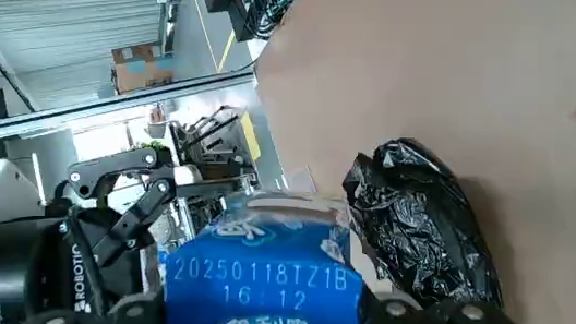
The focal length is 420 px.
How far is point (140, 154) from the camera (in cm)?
26.8
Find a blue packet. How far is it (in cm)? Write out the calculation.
Location: (264, 288)
Opposite edges: (166, 284), (362, 284)
Span in pixels = 362 − 166 = 196 px
Actual span ≈ 5.4 cm
Distance = focal length × actual span / span in pixels = 420 × 5.4 / 196 = 11.6 cm
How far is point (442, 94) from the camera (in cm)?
67.2
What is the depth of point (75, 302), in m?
0.206
